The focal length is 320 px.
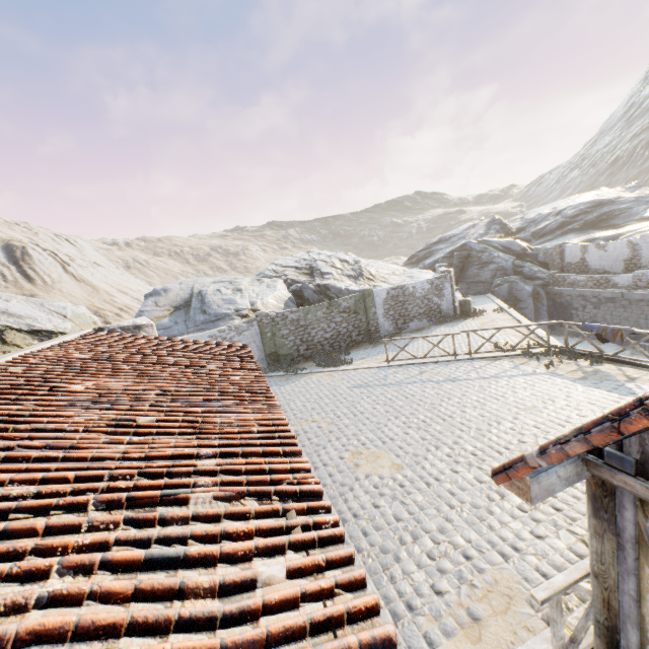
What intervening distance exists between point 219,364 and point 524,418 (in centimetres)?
809

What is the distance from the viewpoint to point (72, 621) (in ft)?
5.11

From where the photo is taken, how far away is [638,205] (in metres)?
30.6

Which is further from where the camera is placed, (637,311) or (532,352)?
(637,311)

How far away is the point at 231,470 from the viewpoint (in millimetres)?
3031

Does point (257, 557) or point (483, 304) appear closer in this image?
point (257, 557)

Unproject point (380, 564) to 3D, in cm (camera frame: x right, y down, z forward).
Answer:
(95, 404, 547)

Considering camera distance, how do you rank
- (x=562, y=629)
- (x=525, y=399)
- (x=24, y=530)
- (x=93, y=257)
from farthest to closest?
(x=93, y=257) > (x=525, y=399) > (x=562, y=629) > (x=24, y=530)

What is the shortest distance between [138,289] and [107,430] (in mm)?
47243

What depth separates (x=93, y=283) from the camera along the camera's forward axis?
37312 mm

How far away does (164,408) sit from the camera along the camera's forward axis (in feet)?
14.0

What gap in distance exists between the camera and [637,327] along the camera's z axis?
1934cm

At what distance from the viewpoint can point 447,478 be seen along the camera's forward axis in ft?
23.5

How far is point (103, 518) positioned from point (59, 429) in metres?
1.64

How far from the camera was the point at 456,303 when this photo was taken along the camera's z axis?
71.1 feet

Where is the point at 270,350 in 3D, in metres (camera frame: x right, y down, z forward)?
(-2.99, 1.42, 17.86)

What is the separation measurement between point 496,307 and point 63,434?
23.8m

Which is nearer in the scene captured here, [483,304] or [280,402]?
[280,402]

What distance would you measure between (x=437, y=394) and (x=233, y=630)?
10.5 m

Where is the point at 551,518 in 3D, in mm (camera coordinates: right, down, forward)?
(3978, 3408, 5695)

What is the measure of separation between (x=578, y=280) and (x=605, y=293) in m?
2.40

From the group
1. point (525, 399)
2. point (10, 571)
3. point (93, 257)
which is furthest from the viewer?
point (93, 257)

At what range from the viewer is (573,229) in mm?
31641
